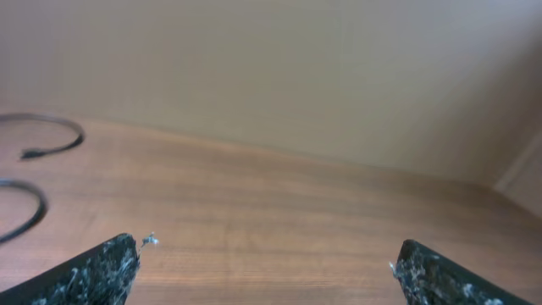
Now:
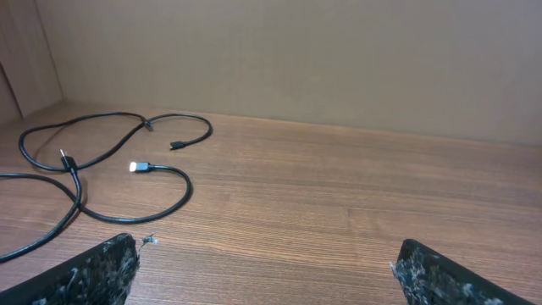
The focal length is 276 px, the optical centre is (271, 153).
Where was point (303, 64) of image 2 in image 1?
[193, 79]
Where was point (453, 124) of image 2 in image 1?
[322, 148]
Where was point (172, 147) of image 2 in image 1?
[23, 157]
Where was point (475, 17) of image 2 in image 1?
[339, 63]
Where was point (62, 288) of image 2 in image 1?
on the gripper
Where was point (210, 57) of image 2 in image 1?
[86, 55]
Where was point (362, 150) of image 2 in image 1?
[245, 167]
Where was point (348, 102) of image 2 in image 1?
[235, 121]
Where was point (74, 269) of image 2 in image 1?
on the gripper
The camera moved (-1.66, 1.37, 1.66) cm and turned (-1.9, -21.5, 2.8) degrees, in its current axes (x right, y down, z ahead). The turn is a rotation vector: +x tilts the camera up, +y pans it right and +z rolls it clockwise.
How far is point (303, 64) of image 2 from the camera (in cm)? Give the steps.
Same point in image 1: (193, 79)
Lens distortion: small
Without the rotation = (193, 79) rotated by (1.9, 21.5, -2.8) degrees = (295, 73)
Disparity in y = 73 - 64 = 9 px, too small to triangulate
Estimated depth ≈ 56.7 cm
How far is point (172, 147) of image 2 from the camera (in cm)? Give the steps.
Same point in image 1: (23, 157)
Lens distortion: small
Without the rotation = (23, 157) rotated by (1.9, 21.5, -2.8) degrees = (168, 155)
Disparity in y = 155 - 147 = 8 px, too small to triangulate
Estimated depth ≈ 48.3 cm
